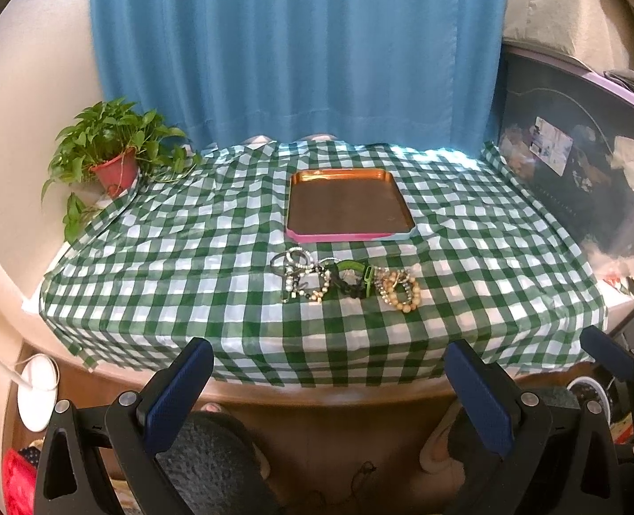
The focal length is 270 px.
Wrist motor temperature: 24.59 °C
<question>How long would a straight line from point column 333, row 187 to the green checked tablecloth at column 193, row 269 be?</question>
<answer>37.8 centimeters.</answer>
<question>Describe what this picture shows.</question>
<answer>A table with a green and white checked cloth holds a tray, a group of bracelets and a potted plant in front of a blue curtain, with black gripper jaws in the foreground.</answer>
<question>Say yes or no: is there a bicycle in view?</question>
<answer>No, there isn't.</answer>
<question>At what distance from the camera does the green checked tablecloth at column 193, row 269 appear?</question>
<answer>46.9 centimeters.</answer>
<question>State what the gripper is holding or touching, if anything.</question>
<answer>The grippers are not holding or touching anything.</answer>
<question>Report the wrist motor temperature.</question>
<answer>24.59 °C</answer>
